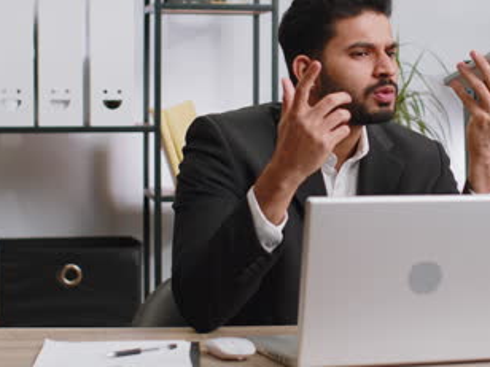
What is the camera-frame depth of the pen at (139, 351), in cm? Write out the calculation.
Edge pixels: (110, 355), (177, 345)
Real size parallel to the image plane ≈ 9.5 cm
Size in pixels = √((177 - 110)² + (355 - 345)²) = 68 px
Focal length ≈ 1040 px
Depth = focal length · real size / size in pixels = 1040 · 9.5 / 68 = 145.3 cm
